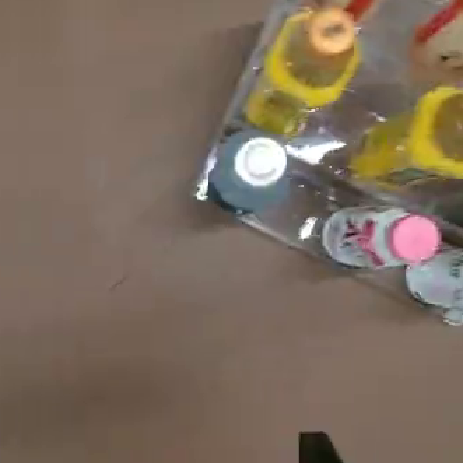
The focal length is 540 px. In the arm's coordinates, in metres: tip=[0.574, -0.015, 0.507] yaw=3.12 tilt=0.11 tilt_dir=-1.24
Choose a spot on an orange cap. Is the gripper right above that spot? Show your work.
Orange cap: at (332, 25)
Going straight down, the gripper lands at: (186, 287)
Gap right in the image ≈ 0.100 m
Gap up in the image ≈ 0.190 m
Image right, in the arm's axes = (cos(yaw), sin(yaw)) = (cos(3.12), sin(3.12)) = (-1.000, 0.022)
Image up, in the arm's axes = (-sin(yaw), cos(yaw)) = (-0.022, -1.000)
Move = gap right * image right + gap up * image up = 0.100 * (-1.000, 0.022) + 0.190 * (-0.022, -1.000) = (-0.104, -0.188) m
New position = tip + move = (0.574, -0.015) + (-0.104, -0.188) = (0.470, -0.203) m
Distance to move = sqrt((-0.104)^2 + (-0.188)^2) = 0.215 m
Lined up (within 0.02 m)? 0.215 >= 0.02, so no
